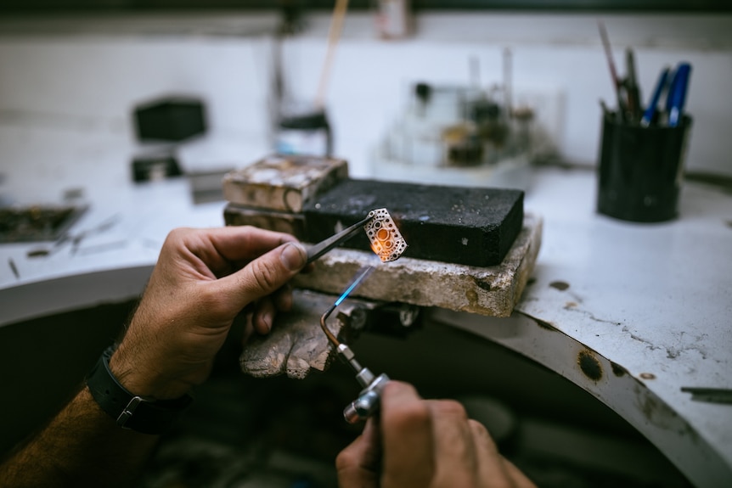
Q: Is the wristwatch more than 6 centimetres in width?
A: Nope
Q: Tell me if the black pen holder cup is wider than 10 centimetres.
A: Nope
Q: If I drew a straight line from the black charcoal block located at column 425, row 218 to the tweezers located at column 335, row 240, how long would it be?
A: Around 6.3 centimetres
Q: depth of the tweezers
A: Around 58.0 centimetres
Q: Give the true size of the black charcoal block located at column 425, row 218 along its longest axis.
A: Around 14.9 centimetres
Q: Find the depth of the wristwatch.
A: Around 61.2 centimetres
